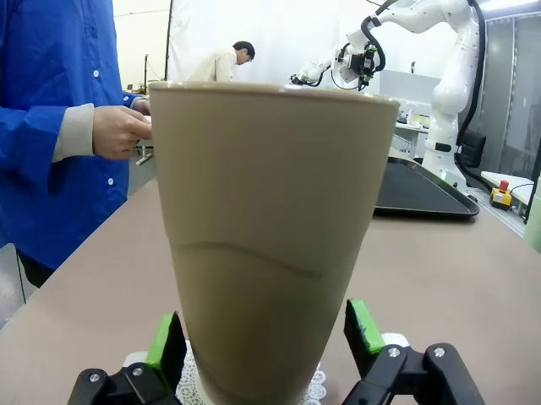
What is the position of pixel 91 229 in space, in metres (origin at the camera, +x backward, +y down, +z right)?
(-0.498, 0.038, -0.318)

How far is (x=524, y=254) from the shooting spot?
12.36 inches

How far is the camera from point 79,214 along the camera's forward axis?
0.47m

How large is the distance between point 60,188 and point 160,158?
465 mm

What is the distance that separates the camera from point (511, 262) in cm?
29.5

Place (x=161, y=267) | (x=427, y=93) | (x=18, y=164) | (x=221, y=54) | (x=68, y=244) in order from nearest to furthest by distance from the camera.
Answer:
(x=161, y=267) → (x=18, y=164) → (x=68, y=244) → (x=427, y=93) → (x=221, y=54)

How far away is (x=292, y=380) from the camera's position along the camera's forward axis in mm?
117

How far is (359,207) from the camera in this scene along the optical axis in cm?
8.9

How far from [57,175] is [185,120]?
479 mm

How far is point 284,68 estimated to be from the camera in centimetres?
300.1

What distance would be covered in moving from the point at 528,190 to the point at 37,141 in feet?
5.00

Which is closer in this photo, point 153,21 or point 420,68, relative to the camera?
point 420,68

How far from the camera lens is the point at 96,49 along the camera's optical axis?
18.14 inches

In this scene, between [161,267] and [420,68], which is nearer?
[161,267]

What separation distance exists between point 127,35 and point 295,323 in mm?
5394

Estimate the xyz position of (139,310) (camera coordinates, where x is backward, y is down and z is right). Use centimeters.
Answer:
(-21.0, 7.7, -9.5)

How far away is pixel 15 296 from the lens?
1250mm

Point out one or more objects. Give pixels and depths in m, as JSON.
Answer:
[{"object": "coaster", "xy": [314, 392], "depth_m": 0.155}, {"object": "cup", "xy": [270, 236], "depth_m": 0.080}]
